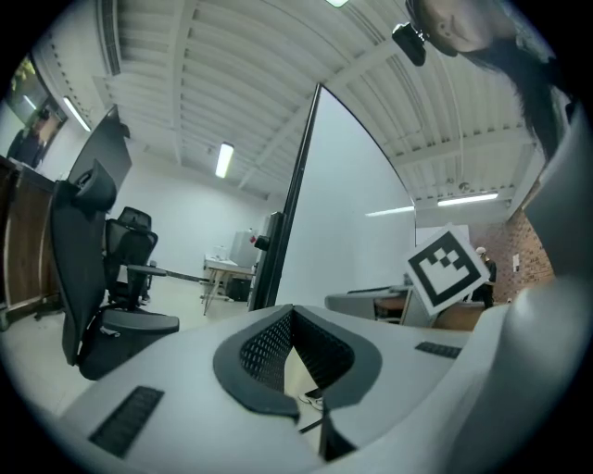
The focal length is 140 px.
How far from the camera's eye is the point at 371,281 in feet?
1.629
